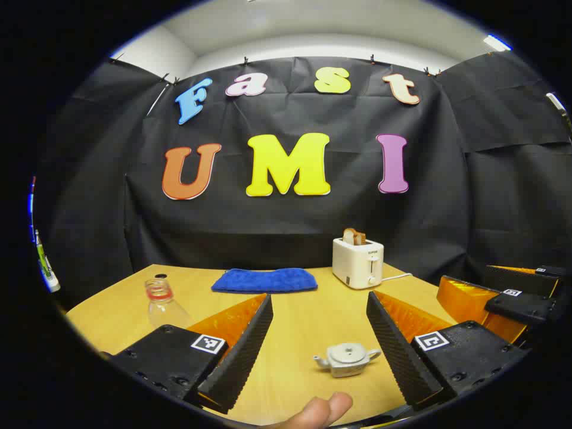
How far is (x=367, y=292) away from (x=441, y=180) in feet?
1.939

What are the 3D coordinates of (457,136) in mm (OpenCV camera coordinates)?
(704, -397, 480)

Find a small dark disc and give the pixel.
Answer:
(161, 276)

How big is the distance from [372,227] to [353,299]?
37.8 cm

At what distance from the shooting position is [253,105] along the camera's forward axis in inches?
29.97

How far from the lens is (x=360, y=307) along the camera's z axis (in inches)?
16.41

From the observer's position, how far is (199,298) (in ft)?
1.576

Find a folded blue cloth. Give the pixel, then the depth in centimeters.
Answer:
[265,280], 60.0 centimeters

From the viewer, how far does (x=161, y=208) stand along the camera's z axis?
748 millimetres

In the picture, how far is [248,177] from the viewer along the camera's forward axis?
2.475 feet

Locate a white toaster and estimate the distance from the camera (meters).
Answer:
(357, 262), 0.519 meters

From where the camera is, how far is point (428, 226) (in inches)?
24.10

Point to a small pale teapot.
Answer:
(346, 360)

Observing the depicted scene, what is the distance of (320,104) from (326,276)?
86.1cm

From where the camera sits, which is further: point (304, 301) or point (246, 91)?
point (246, 91)

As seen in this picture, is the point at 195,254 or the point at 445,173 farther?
the point at 195,254

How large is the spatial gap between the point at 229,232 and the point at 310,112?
2.257ft

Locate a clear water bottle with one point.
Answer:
(162, 301)

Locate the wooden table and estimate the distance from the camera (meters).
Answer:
(299, 316), 0.408 meters

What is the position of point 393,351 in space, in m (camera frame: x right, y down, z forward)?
(0.054, 0.087, 0.064)

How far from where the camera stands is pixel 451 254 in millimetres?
549

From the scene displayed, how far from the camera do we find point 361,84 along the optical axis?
2.312 feet
